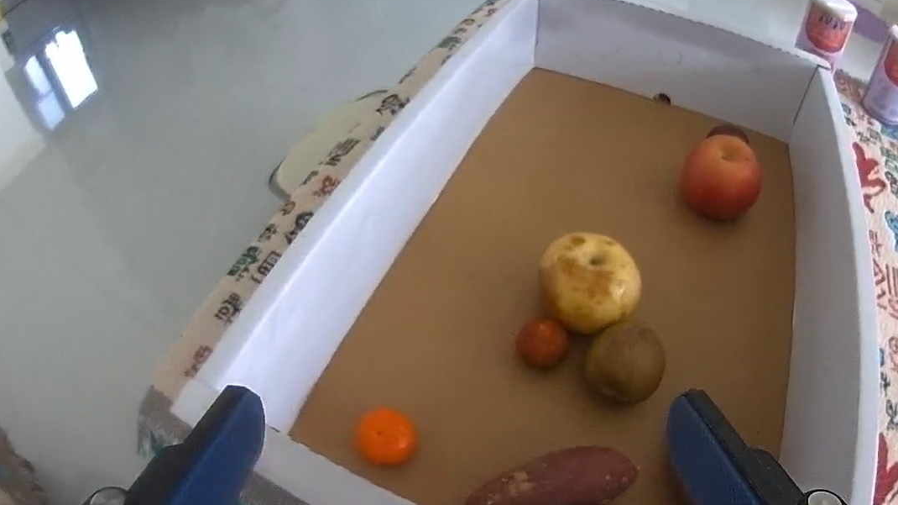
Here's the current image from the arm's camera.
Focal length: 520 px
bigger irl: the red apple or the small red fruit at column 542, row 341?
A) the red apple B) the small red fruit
A) the red apple
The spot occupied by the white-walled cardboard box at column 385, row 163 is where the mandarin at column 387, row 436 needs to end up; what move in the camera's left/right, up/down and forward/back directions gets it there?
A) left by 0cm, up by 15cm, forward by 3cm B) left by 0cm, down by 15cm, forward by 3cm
A) left by 0cm, up by 15cm, forward by 3cm
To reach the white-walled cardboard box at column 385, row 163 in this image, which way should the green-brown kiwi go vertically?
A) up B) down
A) up
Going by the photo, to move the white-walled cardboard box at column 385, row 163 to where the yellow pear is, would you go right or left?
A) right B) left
A) right
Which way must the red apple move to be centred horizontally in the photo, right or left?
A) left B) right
A) left
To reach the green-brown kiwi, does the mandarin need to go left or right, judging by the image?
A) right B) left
A) right
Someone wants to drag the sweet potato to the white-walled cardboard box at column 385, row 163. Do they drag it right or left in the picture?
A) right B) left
B) left
